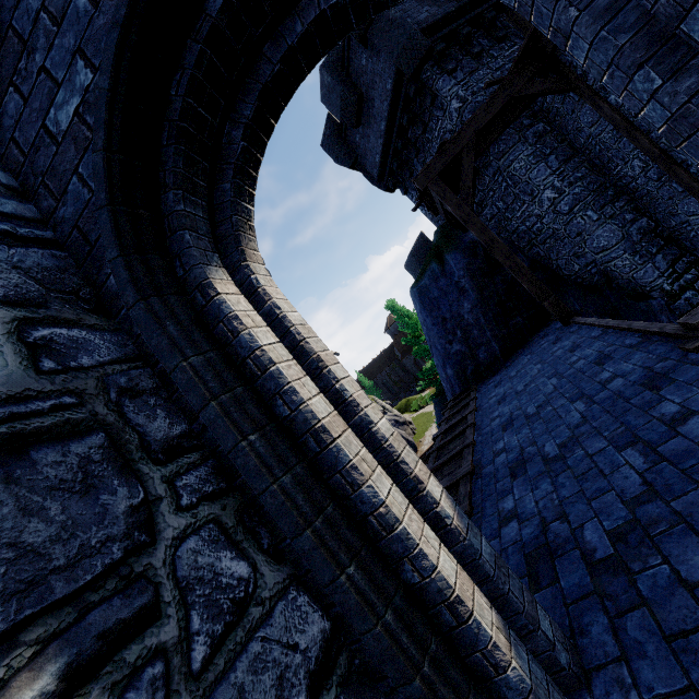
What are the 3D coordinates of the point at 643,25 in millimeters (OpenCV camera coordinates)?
(1031, -1134, 1224)

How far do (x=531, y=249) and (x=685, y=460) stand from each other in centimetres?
1025

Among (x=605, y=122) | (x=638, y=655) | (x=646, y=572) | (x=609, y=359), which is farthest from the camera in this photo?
(x=605, y=122)

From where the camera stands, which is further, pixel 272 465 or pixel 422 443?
pixel 422 443

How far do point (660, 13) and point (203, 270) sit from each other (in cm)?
183

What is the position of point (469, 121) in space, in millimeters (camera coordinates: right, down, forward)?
(2807, -5345, 8203)

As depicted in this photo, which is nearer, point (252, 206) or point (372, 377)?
point (252, 206)

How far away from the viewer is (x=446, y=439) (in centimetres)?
664

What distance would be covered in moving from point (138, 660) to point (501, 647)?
1249 mm

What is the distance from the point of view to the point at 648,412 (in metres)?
2.91

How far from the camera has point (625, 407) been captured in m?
3.22

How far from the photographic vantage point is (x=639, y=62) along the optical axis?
124 centimetres

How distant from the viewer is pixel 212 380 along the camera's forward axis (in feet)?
4.58

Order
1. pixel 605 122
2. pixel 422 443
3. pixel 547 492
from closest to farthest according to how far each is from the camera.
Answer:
pixel 547 492 < pixel 605 122 < pixel 422 443

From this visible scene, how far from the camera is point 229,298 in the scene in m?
1.61

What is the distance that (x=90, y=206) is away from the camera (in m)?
1.85

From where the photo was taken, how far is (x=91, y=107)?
5.83ft

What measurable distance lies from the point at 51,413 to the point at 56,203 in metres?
1.31

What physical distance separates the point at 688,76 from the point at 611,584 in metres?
2.27

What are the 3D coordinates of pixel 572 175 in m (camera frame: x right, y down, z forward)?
(5.89, -4.59, 9.22)

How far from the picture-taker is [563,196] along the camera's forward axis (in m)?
9.11

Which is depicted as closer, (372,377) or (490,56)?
(490,56)

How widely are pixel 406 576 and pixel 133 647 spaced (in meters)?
0.93
